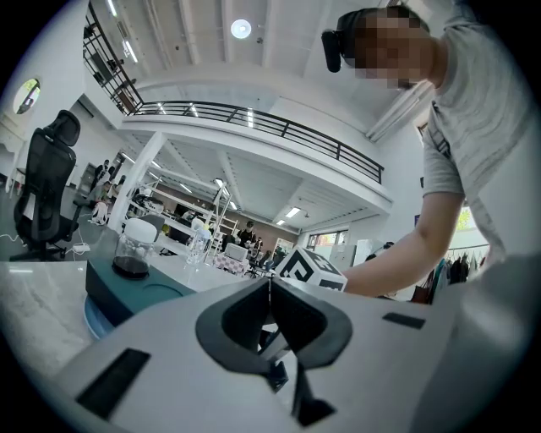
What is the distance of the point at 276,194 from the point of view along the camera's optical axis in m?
4.02

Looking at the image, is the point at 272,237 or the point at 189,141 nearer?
the point at 189,141

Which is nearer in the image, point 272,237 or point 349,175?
point 349,175

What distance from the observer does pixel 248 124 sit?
2.45 m

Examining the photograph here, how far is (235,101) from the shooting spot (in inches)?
116.65

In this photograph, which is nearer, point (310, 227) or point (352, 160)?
point (352, 160)

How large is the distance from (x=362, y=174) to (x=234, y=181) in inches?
138.72

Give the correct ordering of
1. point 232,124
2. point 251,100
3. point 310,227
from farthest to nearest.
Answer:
point 310,227
point 251,100
point 232,124

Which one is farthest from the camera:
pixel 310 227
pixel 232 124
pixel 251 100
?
pixel 310 227

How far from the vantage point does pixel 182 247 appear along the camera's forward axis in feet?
7.01

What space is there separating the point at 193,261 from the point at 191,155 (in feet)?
12.86

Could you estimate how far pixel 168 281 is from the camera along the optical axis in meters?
0.23

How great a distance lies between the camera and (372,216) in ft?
8.52

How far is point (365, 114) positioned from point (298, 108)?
184.5 centimetres

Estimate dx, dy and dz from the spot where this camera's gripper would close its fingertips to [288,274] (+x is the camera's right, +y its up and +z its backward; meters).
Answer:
(0.019, -0.030, -0.059)

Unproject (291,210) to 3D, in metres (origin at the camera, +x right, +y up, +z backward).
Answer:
(0.737, 0.182, -4.335)

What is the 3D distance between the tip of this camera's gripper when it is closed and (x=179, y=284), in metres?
0.27

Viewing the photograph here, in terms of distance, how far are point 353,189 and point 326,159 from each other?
0.77 meters

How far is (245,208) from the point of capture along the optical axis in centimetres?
518.8

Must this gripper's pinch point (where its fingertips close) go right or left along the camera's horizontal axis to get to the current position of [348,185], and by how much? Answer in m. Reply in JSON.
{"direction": "right", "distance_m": 1.469}

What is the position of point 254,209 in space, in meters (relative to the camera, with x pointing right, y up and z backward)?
(-0.592, 0.246, -5.061)

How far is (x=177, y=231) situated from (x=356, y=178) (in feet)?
12.43

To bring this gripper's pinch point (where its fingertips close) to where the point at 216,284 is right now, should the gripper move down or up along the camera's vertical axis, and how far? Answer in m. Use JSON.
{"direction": "down", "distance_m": 0.273}

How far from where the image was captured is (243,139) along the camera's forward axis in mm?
2120

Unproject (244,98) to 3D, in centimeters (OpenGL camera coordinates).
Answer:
(-72.2, 339.0, -289.8)

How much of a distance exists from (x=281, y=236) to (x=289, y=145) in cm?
364.1

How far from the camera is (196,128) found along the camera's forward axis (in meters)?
2.10
